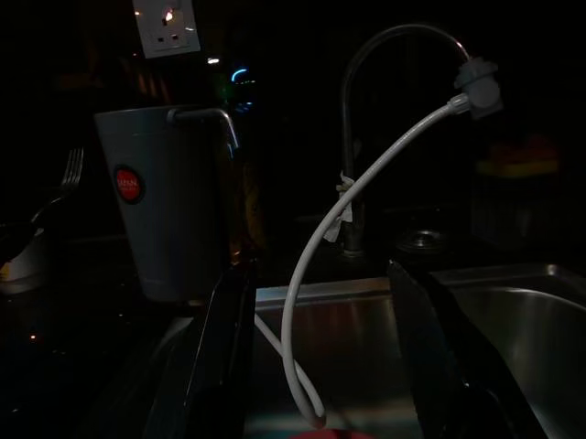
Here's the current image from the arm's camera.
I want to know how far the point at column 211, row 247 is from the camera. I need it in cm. 49cm.
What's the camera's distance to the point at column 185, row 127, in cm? 43cm.
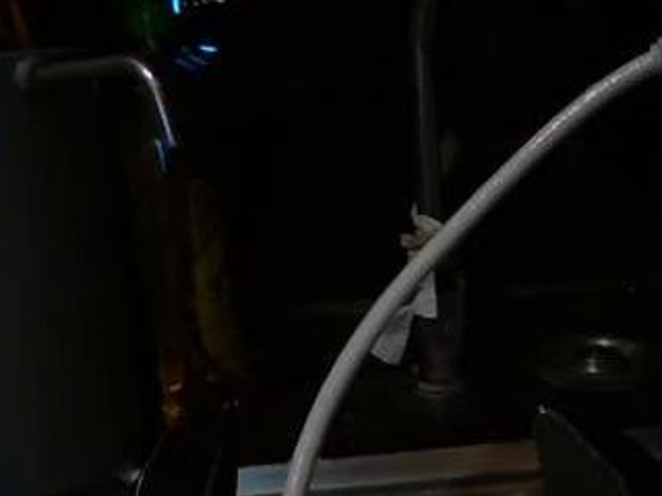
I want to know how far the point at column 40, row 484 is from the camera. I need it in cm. 46cm.
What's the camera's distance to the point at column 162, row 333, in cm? 51cm.
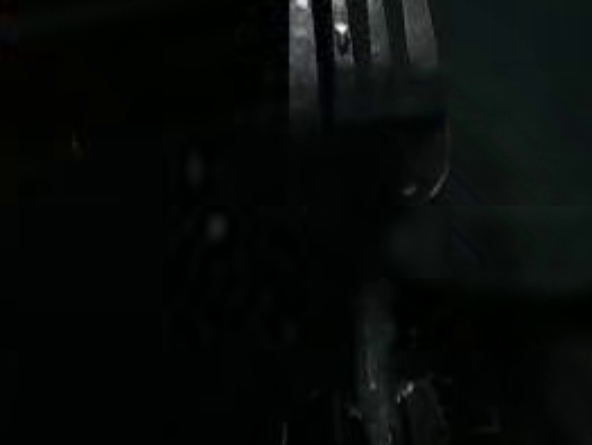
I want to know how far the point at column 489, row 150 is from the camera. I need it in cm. 23cm.
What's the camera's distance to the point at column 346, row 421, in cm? 9cm.
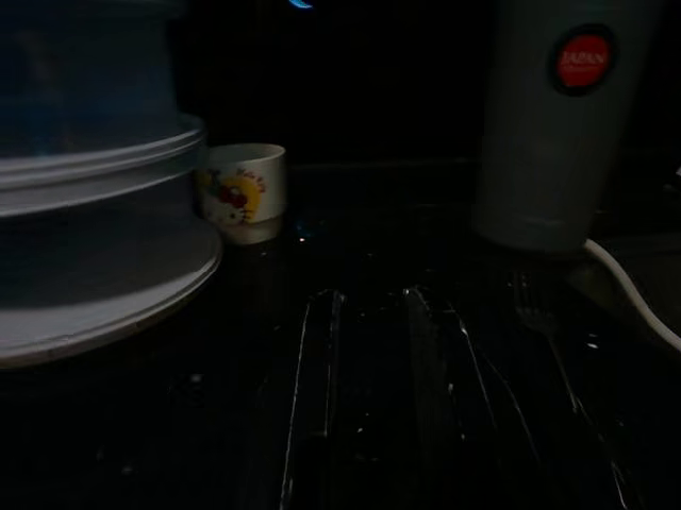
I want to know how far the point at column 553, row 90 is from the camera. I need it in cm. 32cm.
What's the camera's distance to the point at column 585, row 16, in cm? 30cm.
